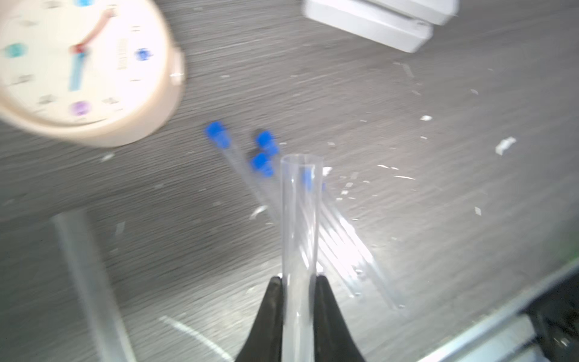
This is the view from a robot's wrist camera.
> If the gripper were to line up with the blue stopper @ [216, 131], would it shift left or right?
Left.
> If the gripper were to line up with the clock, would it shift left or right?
Left.
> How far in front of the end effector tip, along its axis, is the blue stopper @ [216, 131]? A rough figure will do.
4 inches.
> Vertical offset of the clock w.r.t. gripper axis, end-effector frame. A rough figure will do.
4 inches up.
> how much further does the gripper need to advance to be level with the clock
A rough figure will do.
4 inches.
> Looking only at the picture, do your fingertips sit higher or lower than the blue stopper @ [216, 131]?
Lower.
